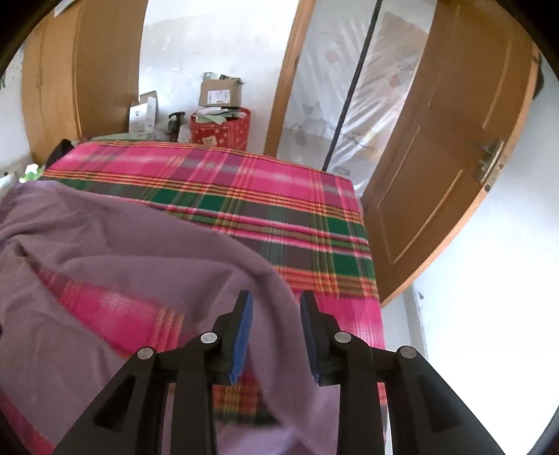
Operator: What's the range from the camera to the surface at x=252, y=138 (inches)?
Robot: 47.3
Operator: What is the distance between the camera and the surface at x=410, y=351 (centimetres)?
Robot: 6.3
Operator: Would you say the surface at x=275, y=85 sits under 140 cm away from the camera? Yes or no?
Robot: Yes
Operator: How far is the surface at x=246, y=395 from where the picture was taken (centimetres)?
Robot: 15.0
